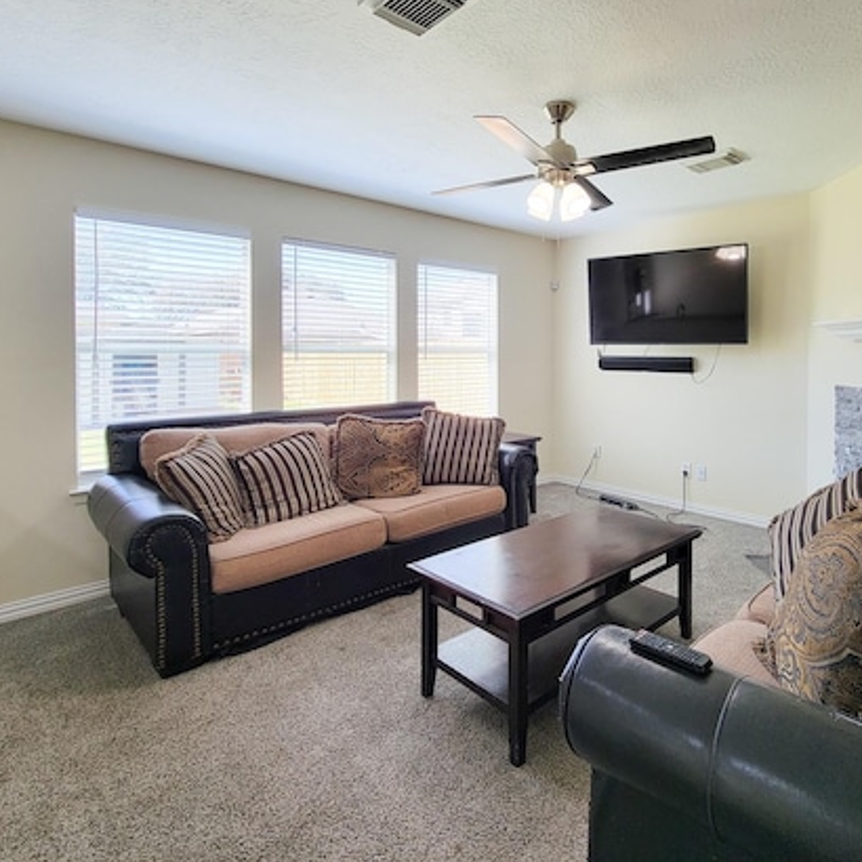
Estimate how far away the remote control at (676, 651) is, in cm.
108.0
